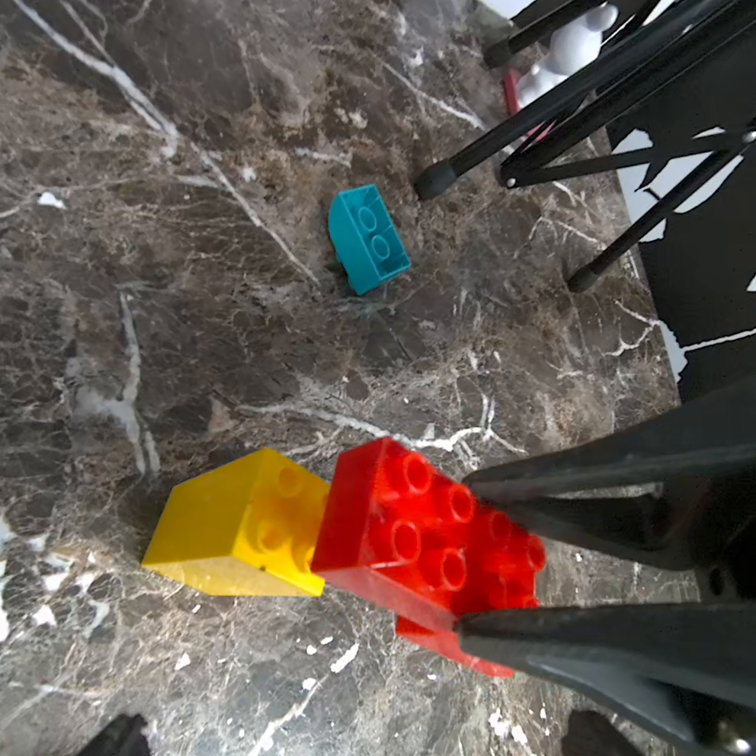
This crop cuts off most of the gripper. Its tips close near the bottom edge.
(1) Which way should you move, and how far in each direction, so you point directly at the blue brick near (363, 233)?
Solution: Right: 0.01 m, then up: 0.06 m
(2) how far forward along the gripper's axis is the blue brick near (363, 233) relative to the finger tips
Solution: Approximately 0.24 m
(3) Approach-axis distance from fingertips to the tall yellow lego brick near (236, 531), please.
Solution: Approximately 0.05 m
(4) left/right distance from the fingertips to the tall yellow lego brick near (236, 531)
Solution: Left: 0.03 m
